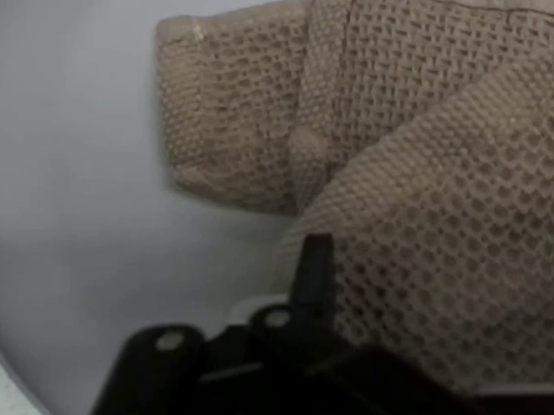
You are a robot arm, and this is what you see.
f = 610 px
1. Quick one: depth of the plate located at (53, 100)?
24.4 cm
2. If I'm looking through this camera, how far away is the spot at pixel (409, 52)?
18.7 cm
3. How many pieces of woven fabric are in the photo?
There is one piece of woven fabric.
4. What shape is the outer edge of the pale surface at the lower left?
Curved, like part of a circle.
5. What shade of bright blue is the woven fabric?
It's not blue; it's tan.
